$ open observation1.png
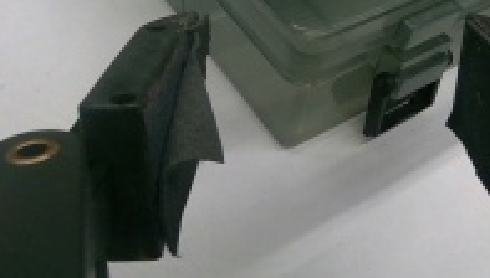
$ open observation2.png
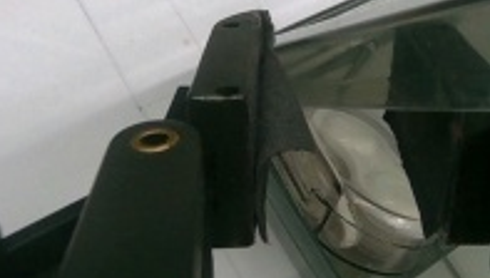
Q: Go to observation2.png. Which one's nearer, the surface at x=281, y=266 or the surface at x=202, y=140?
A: The surface at x=202, y=140.
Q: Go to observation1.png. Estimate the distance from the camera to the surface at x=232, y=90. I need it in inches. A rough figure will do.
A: 7 inches.
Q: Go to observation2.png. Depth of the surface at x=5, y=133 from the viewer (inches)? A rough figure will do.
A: 7 inches.
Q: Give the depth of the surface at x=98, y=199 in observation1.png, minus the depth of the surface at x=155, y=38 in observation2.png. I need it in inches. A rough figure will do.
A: -5 inches.
